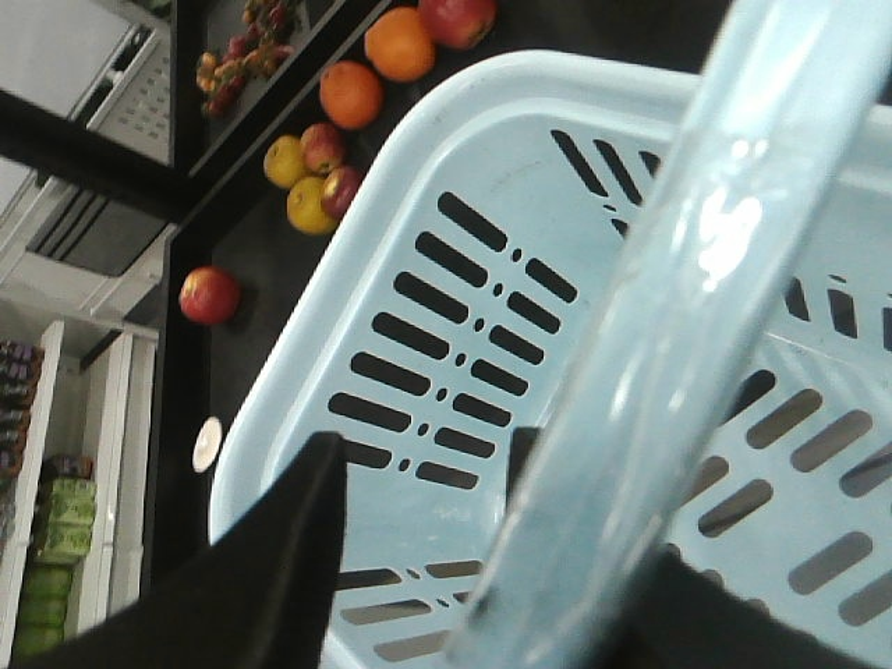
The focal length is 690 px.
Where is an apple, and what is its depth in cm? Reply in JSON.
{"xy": [209, 293], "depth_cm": 106.6}
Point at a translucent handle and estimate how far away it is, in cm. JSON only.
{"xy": [797, 68], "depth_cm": 7.1}
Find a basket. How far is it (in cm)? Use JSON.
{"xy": [456, 289], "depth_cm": 26.9}
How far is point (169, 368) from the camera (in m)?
1.074
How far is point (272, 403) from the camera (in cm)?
24.1
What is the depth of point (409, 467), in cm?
29.1
